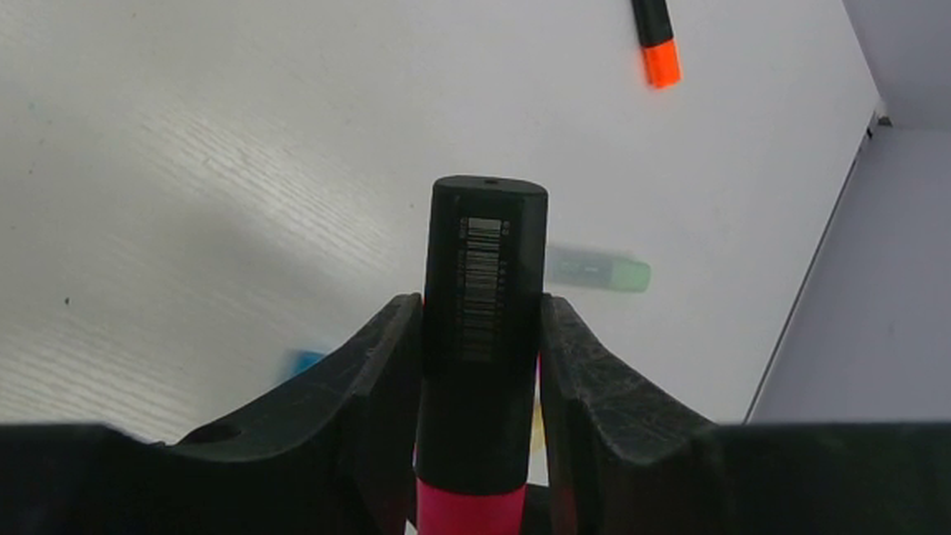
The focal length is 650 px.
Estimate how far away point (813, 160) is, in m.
0.669
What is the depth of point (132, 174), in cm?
27.3
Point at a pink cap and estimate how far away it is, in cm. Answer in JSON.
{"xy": [466, 532], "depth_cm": 15.9}
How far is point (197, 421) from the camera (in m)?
0.308
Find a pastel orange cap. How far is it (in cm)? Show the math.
Pixel: (661, 58)
Opposite edges: (659, 45), (667, 86)
Apparent span = sqrt((667 - 659)^2 + (86 - 45)^2) = 42 px
Real span: about 3.0 cm
Depth = focal length * real span / apparent span = 650 * 3.0 / 42 = 46.4 cm
